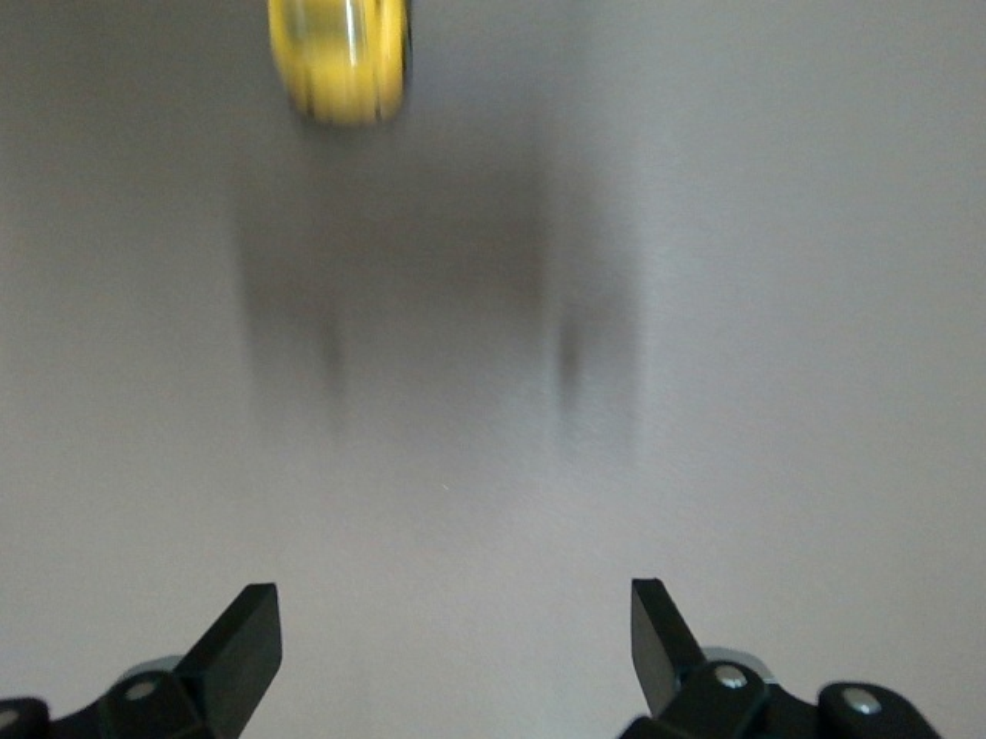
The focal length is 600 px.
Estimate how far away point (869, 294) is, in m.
0.216
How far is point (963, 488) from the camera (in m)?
0.234
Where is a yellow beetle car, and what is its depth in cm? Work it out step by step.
Pixel: (341, 53)
Edges: (275, 63), (410, 63)
Size in the image = 410 - 275 = 135 px
Real size ≈ 4.5 cm
Depth = focal length × real size / size in the image = 600 × 4.5 / 135 = 20.0 cm
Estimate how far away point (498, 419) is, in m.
0.232
